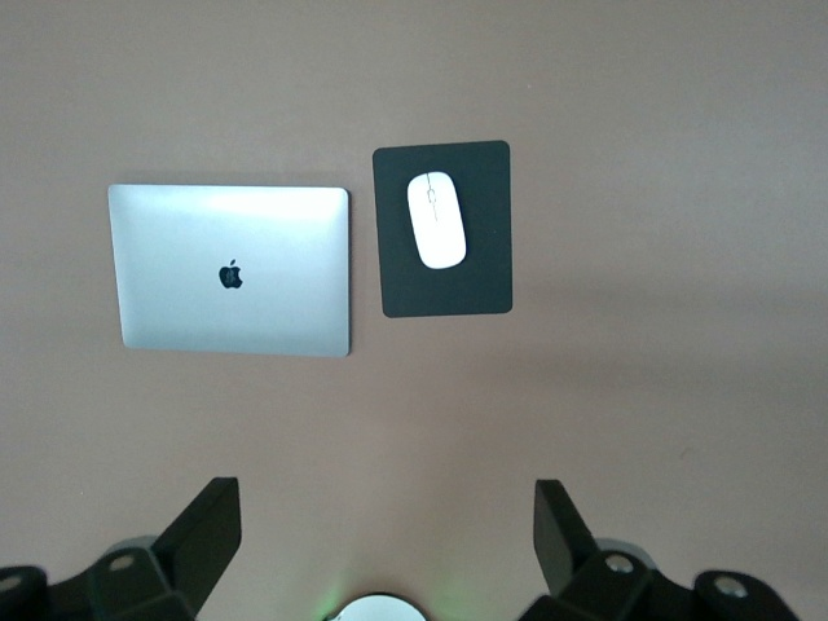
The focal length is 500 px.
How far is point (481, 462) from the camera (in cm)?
67.7
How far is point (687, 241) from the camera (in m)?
0.60
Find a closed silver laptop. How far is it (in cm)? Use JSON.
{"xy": [233, 271], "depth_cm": 63.4}
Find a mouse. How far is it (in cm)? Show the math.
Position in the image: (436, 220)
Endpoints: (427, 174), (446, 268)
Apparent size = √((446 − 427)² + (268 − 174)²) = 96 px
Real size ≈ 11.3 cm
Distance from the camera = focal length × real size ÷ apparent size = 500 × 11.3 ÷ 96 = 58.9 cm
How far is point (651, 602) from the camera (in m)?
0.10
